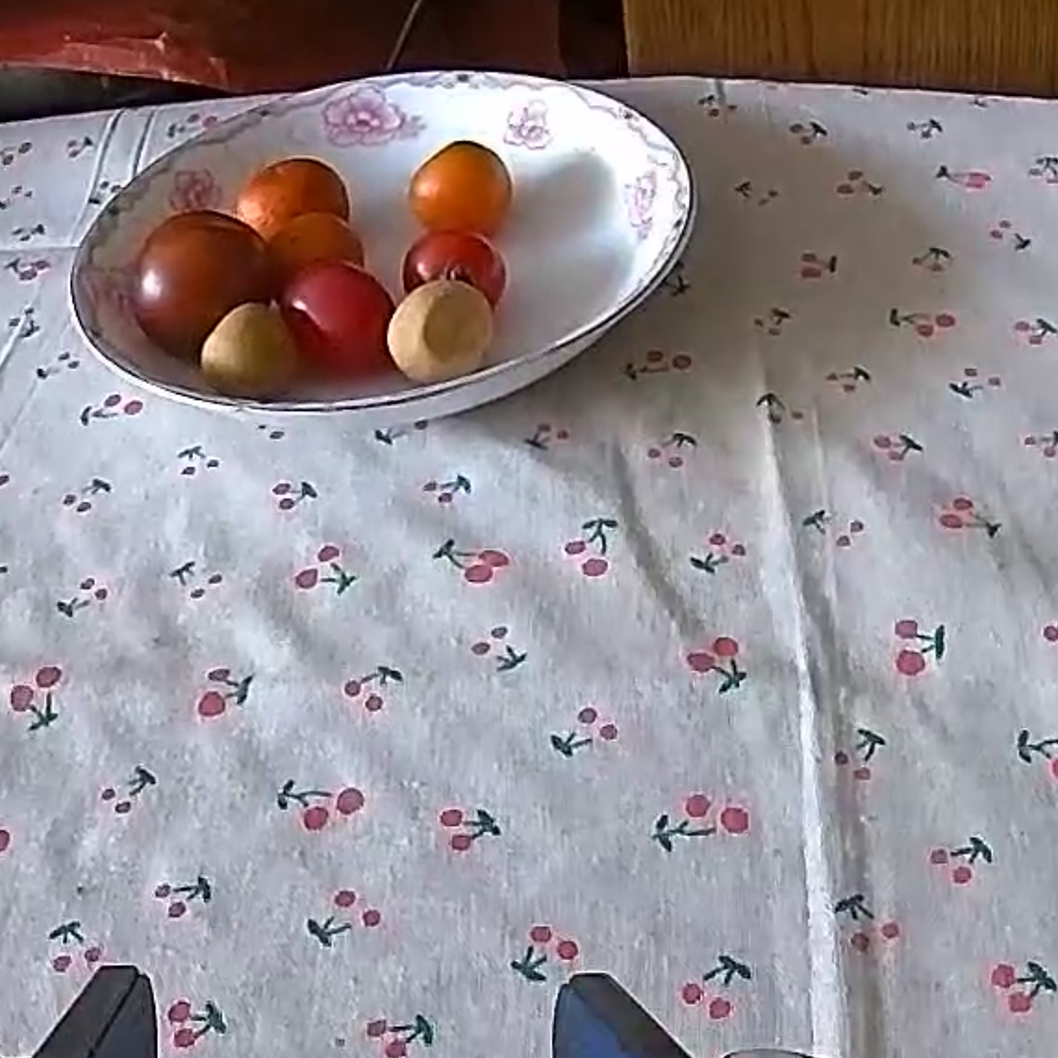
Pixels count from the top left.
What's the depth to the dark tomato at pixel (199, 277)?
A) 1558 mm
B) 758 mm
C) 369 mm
C
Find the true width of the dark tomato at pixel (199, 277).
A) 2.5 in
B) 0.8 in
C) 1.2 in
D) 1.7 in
D
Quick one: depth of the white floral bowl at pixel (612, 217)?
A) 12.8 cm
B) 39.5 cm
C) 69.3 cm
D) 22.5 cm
B
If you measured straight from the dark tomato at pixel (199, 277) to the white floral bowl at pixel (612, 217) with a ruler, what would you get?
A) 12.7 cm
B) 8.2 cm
A
